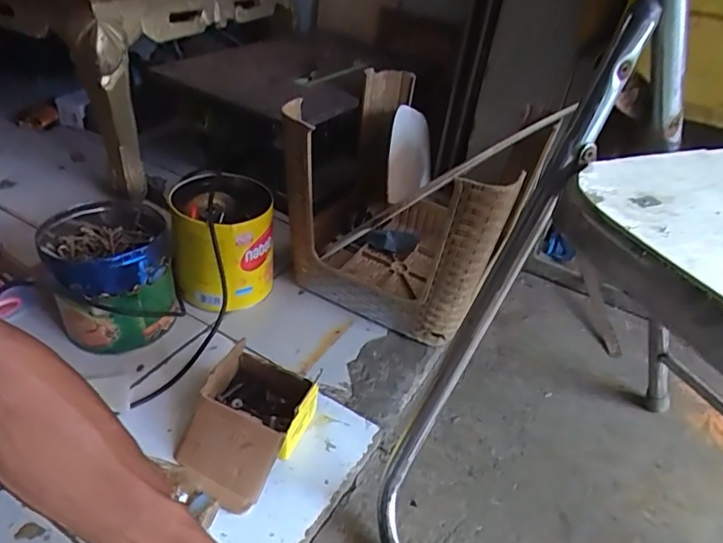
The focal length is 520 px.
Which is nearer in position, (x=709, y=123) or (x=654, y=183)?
(x=654, y=183)

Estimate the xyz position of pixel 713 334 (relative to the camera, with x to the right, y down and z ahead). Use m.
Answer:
(0.176, 0.031, 0.259)

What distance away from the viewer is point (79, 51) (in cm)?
80.0

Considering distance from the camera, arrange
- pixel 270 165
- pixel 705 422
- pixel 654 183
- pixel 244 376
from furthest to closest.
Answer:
pixel 270 165
pixel 705 422
pixel 244 376
pixel 654 183

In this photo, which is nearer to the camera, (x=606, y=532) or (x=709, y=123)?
(x=606, y=532)

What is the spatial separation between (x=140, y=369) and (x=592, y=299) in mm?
780

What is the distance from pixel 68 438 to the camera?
1.200 ft

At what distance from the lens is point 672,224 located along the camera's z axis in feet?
1.039

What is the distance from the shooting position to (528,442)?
2.258ft

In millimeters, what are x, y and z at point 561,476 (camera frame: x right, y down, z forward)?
(249, 255, 646)

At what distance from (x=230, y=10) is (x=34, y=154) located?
0.505 metres

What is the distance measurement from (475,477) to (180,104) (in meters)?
0.854

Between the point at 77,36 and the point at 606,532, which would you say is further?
the point at 77,36

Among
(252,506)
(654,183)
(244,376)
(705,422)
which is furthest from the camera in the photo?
(705,422)

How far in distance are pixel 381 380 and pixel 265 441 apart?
8.05 inches

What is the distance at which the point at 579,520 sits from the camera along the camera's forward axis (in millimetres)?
605

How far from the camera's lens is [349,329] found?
31.51 inches

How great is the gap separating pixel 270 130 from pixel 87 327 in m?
0.438

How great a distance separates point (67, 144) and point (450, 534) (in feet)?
3.521

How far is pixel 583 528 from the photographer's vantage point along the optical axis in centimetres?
59.9

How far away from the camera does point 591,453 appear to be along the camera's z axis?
0.682 m

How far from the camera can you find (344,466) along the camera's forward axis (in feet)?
2.033

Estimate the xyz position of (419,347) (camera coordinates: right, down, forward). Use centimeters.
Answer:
(8.8, 11.5, 79.3)
